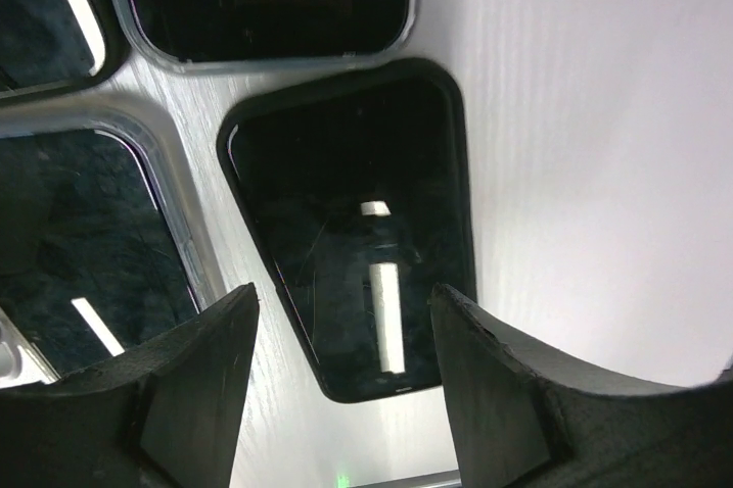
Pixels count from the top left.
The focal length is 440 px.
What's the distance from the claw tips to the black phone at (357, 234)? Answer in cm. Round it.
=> 2 centimetres
